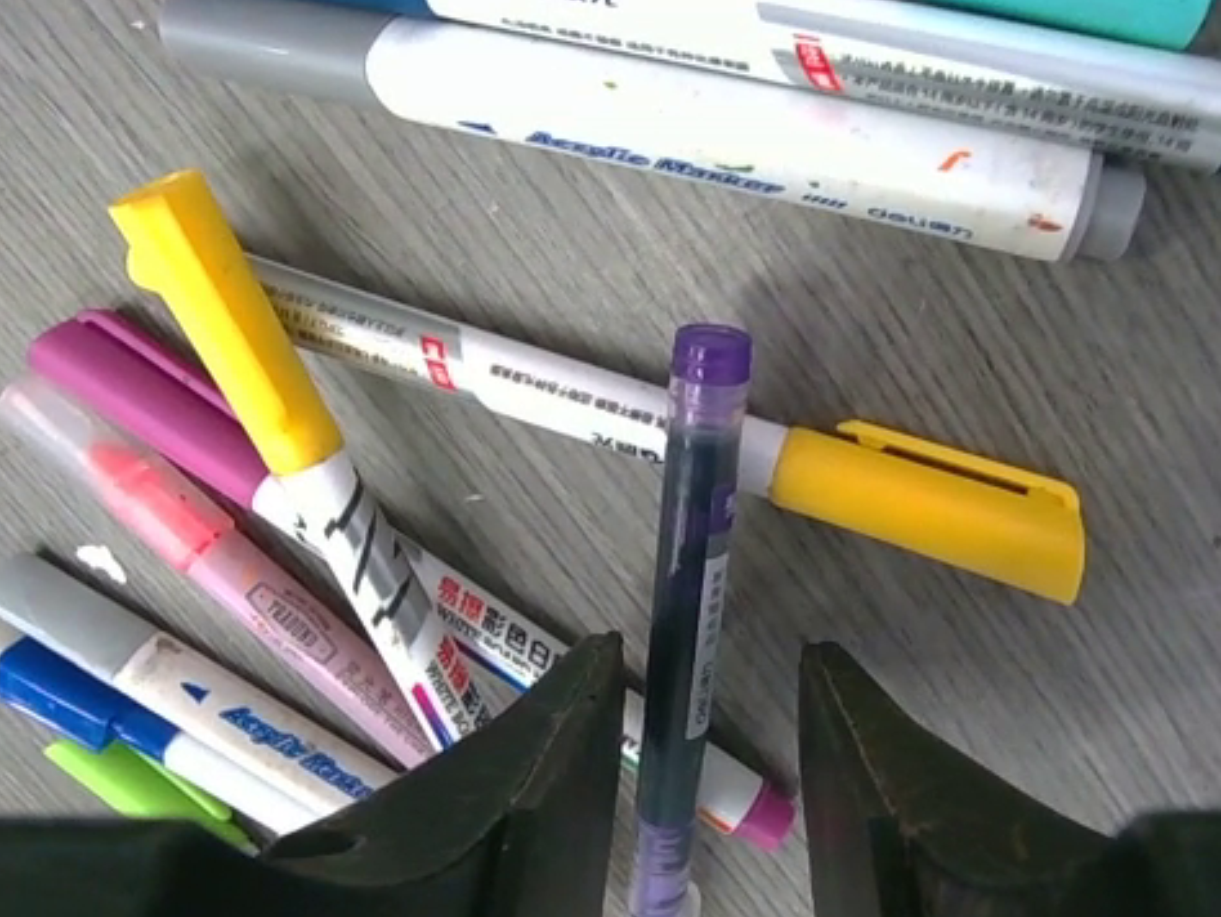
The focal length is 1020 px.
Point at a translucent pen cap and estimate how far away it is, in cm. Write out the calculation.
Location: (127, 475)
Edge pixels: (16, 385), (210, 547)
Size in the image = √((210 - 16)² + (547 - 385)²) = 253 px
Real size ≈ 3.9 cm
Depth = focal length × real size / size in the image = 1020 × 3.9 / 253 = 15.7 cm
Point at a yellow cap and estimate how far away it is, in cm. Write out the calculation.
Location: (184, 245)
Edge pixels: (145, 185), (297, 469)
Size in the image = √((297 - 145)² + (469 - 185)²) = 322 px
Real size ≈ 4.0 cm
Depth = focal length × real size / size in the image = 1020 × 4.0 / 322 = 12.7 cm
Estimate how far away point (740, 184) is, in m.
0.120
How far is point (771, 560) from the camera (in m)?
0.150
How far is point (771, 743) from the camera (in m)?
0.165
